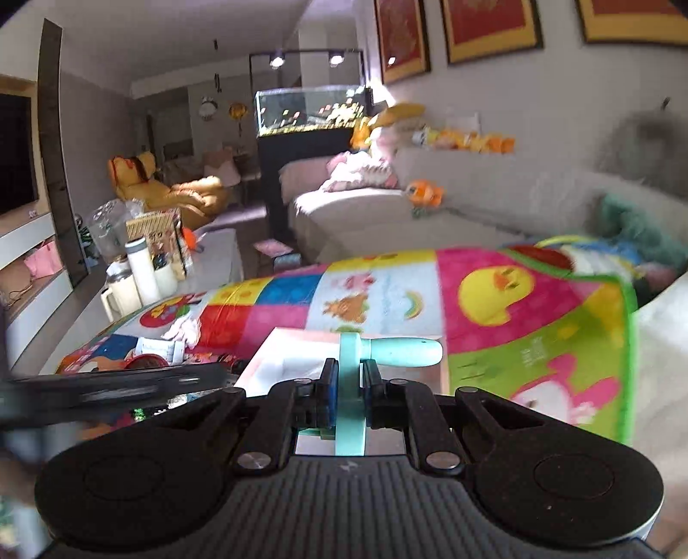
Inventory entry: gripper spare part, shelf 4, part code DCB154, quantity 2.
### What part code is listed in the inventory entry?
DCB154

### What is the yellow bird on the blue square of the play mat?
The yellow bird is on a pink square of the mat, not a blue one.

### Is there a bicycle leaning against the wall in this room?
No, there is no bicycle in view.

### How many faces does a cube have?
A cube has six faces.

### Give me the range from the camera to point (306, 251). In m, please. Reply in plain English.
Point (306, 251) sits 1.68 m from the camera.

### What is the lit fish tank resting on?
A tall black stand.

